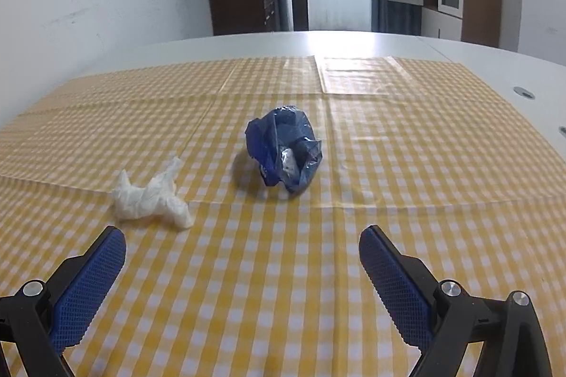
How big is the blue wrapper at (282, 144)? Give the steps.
True span ≈ 8.4 cm
Opposite edges: (266, 114), (306, 186)
Span in the image = √((306 − 266)² + (186 − 114)²) = 82 px
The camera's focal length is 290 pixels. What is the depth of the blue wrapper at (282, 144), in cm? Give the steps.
Distance = focal length × true span / span in the image = 290 × 8.4 / 82 = 29.7 cm
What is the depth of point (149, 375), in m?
0.147
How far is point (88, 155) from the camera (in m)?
0.404
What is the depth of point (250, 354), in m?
0.160
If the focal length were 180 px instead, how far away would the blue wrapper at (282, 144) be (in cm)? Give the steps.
Distance = focal length × true span / span in the image = 180 × 8.4 / 82 = 18.4 cm
